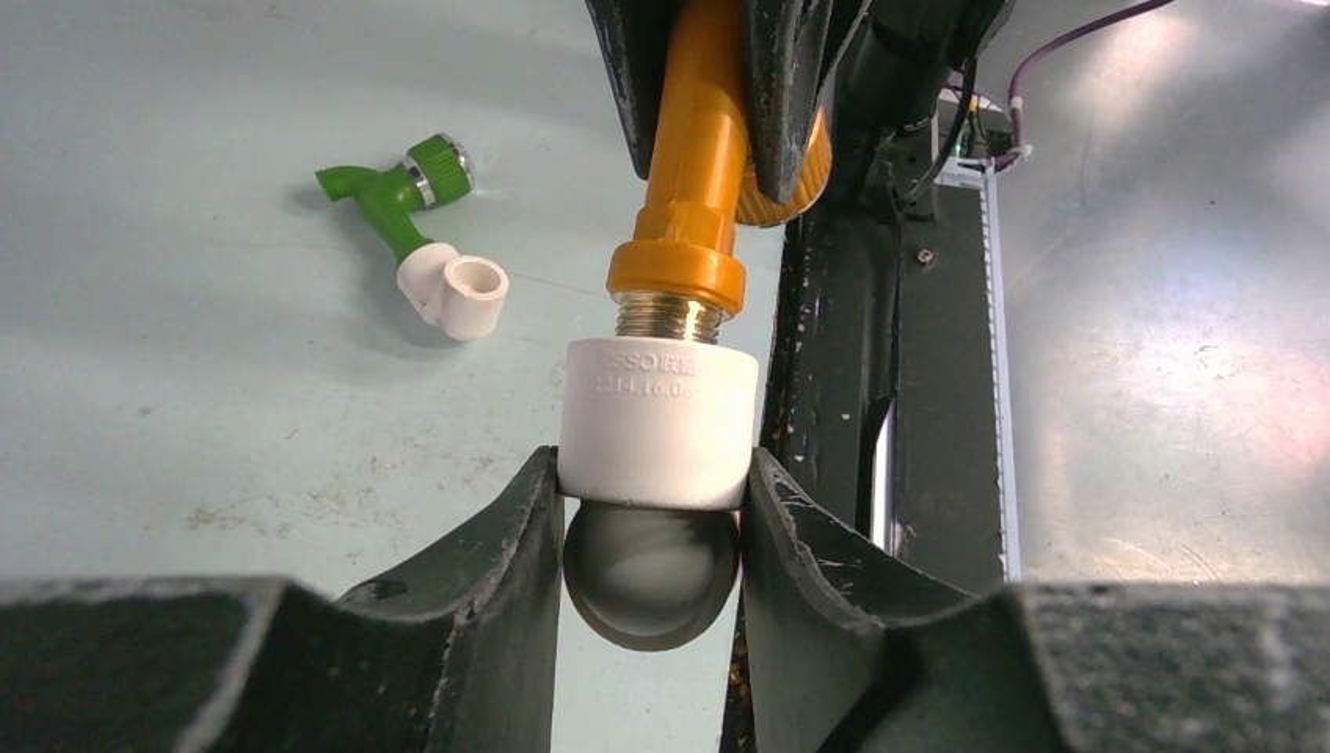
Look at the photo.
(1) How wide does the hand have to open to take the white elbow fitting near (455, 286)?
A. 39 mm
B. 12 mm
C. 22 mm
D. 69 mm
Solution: A.
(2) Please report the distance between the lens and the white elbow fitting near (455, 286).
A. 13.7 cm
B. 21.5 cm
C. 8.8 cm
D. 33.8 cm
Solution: D.
